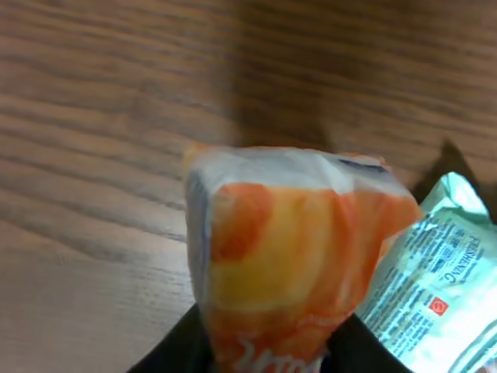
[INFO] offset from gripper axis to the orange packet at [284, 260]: right by 0.2 in; up by 1.2 in
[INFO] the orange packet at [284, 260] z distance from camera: 2.5 in
